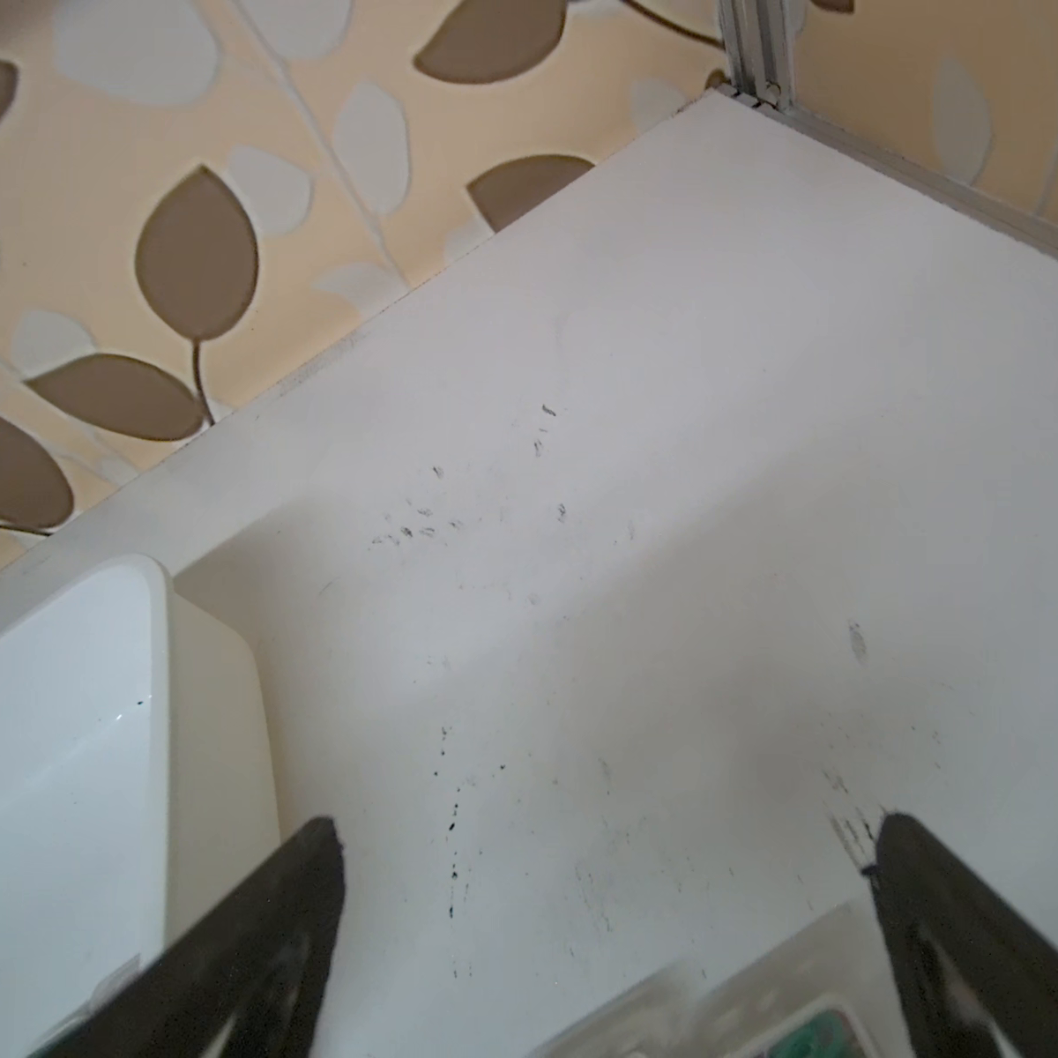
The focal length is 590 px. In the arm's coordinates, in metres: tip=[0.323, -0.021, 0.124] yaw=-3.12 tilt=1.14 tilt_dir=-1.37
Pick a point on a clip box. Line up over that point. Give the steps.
Clip box: at (751, 999)
Spot straight below the gripper: (741, 923)
Gap right in the picture ≈ 0.001 m
Gap up in the picture ≈ -0.017 m
Picture right, in the arm's axes = (cos(yaw), sin(yaw)) = (cos(-3.12), sin(-3.12)) = (-1.000, -0.022)
Picture up, in the arm's axes = (-sin(yaw), cos(yaw)) = (0.022, -1.000)
Move = gap right × picture right + gap up × picture up = 0.001 × (-1.000, -0.022) + (-0.017) × (0.022, -1.000) = (-0.001, 0.017) m
Target = tip + move = (0.323, -0.021) + (-0.001, 0.017) = (0.322, -0.004) m
Length of the move = √((-0.001)² + 0.017²) = 0.017 m
Lined up before the move (within 0.02 m)? 0.017 < 0.02, so yes
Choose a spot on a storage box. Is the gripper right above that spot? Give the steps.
Storage box: at (18, 734)
Spot straight below the gripper: (741, 923)
Gap right in the picture ≈ -0.325 m
Gap up in the picture ≈ 0.073 m
Picture right, in the arm's axes = (cos(yaw), sin(yaw)) = (cos(-3.12), sin(-3.12)) = (-1.000, -0.022)
Picture up, in the arm's axes = (-sin(yaw), cos(yaw)) = (0.022, -1.000)
Move = gap right × picture right + gap up × picture up = -0.325 × (-1.000, -0.022) + 0.073 × (0.022, -1.000) = (0.327, -0.066) m
Target = tip + move = (0.323, -0.021) + (0.327, -0.066) = (0.650, -0.087) m
Length of the move = √(0.327² + (-0.066)²) = 0.334 m
Lined up (within 0.02 m)? 0.334 ≥ 0.02, so no
